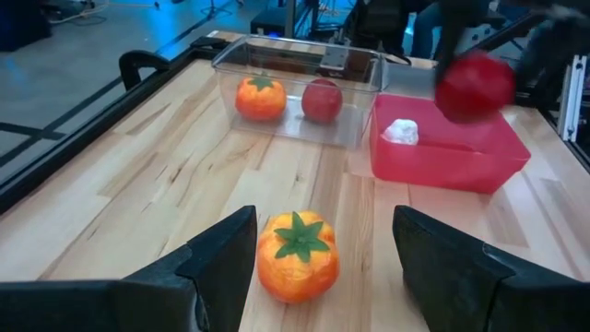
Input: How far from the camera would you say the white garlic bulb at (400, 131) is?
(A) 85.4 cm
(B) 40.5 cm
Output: (B)
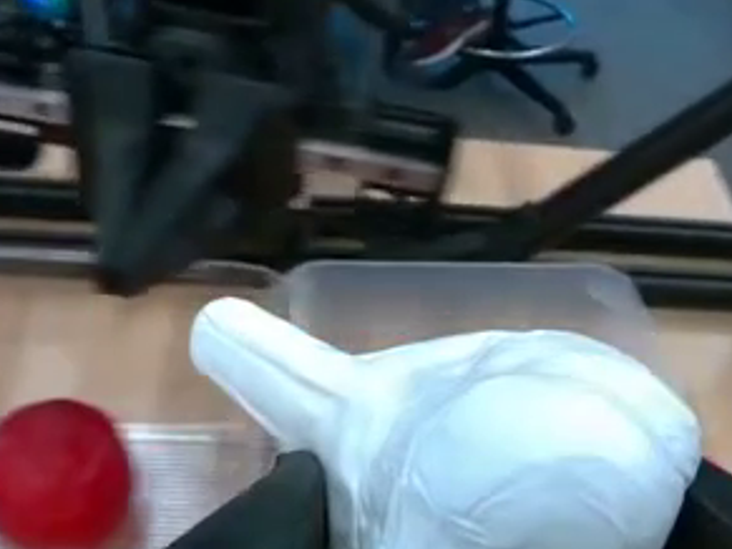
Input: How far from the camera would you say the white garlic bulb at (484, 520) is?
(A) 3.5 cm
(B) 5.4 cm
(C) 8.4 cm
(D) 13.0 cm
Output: (C)
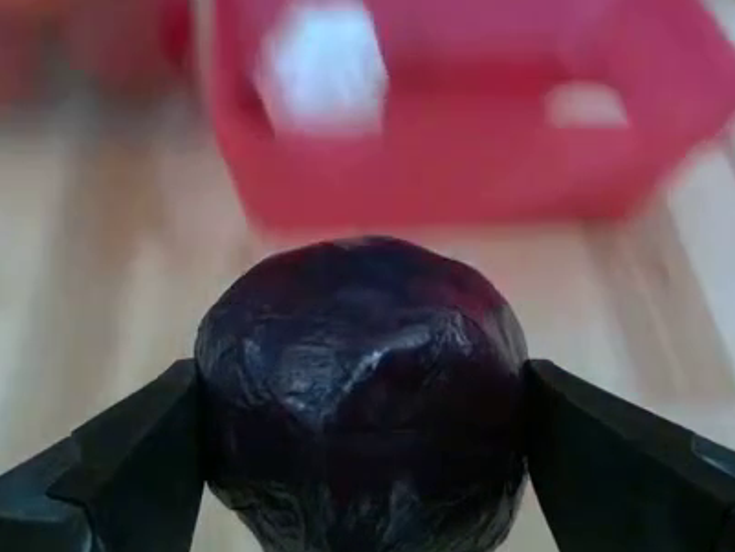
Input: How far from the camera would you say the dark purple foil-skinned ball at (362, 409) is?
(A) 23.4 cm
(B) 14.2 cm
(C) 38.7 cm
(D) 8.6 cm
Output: (D)
